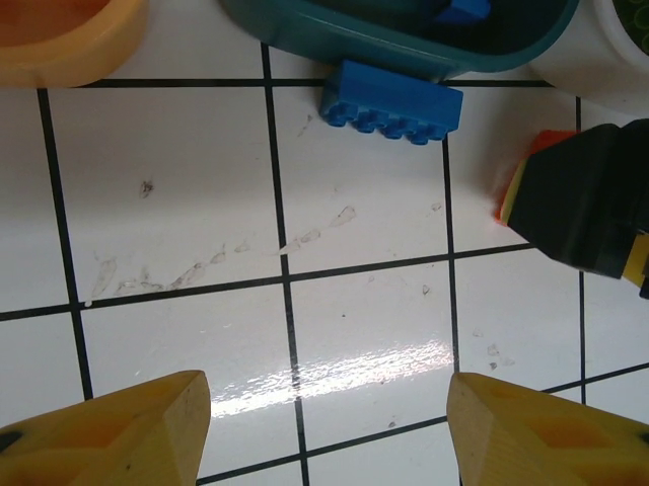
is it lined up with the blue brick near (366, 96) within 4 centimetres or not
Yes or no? no
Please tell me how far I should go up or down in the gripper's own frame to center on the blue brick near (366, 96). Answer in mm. 52 up
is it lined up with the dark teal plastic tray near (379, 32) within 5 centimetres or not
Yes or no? no
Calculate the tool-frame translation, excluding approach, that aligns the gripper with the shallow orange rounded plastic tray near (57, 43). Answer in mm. 81 left / 74 up
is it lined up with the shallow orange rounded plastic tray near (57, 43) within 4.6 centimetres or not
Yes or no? no
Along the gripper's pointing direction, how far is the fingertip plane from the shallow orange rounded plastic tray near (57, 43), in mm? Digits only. 63
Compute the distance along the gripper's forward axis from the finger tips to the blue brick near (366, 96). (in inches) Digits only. 4.9
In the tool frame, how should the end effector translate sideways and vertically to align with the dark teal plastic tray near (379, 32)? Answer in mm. 19 right / 77 up
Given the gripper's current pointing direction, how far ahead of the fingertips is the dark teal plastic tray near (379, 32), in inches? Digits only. 3.7
